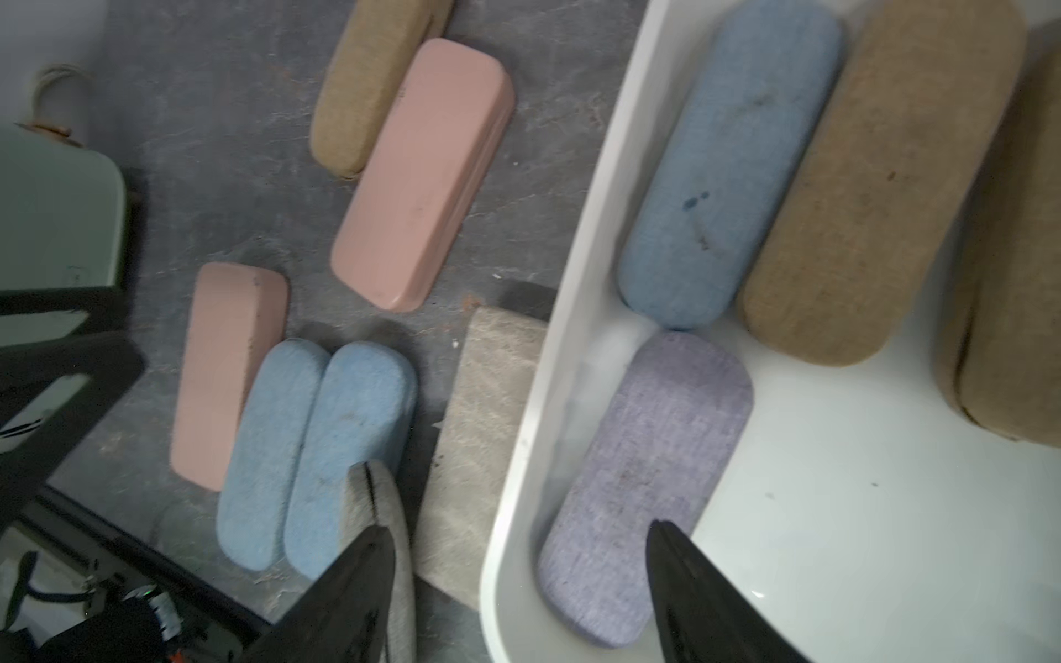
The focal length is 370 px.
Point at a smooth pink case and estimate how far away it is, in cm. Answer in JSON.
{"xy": [451, 111], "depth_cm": 23.1}
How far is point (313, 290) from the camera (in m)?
0.298
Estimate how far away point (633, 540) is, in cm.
18.1
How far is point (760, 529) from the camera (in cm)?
19.9
